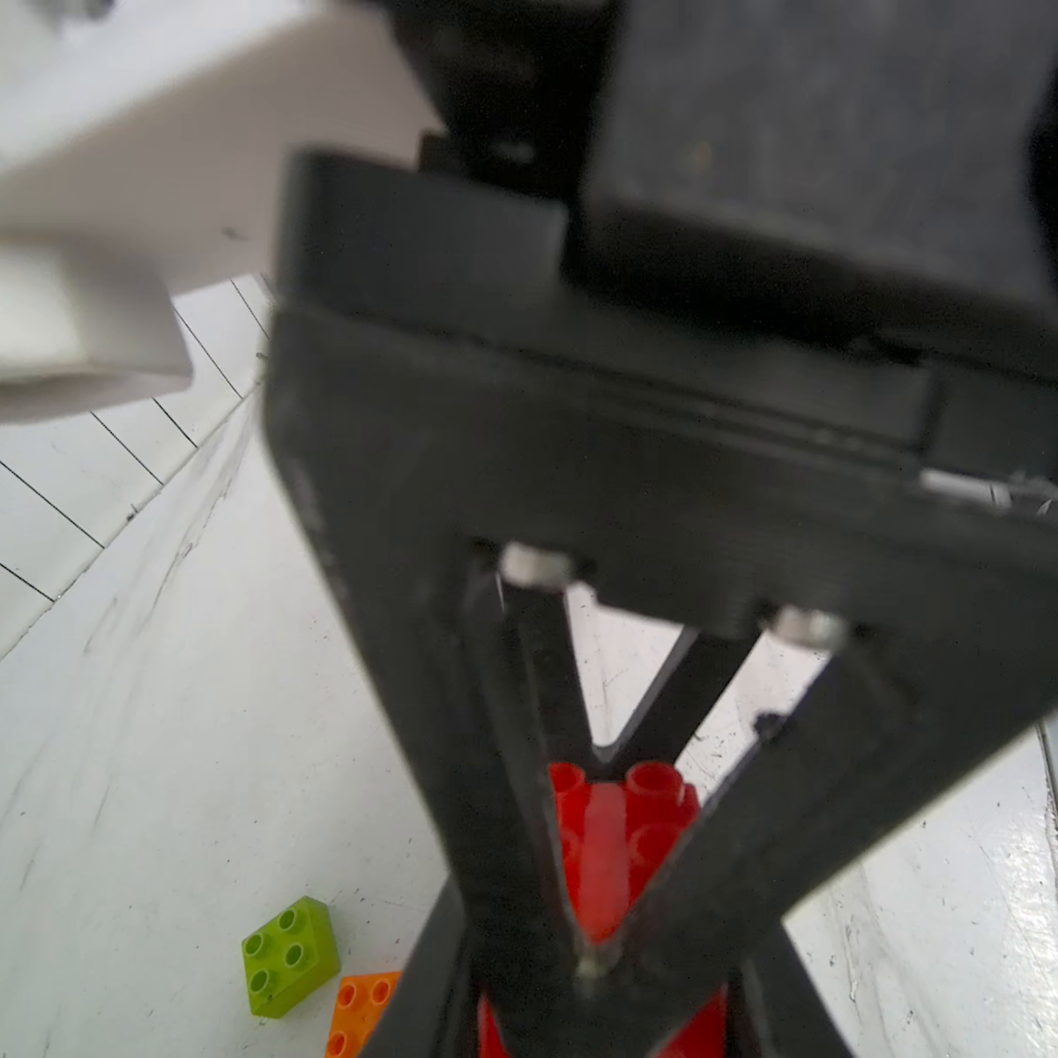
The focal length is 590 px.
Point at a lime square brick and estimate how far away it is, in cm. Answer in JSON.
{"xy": [290, 953], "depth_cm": 26.5}
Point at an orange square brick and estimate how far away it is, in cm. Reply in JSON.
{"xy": [361, 1001], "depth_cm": 25.3}
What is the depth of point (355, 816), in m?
0.314
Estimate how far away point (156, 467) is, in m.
0.550
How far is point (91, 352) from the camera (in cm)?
6.9
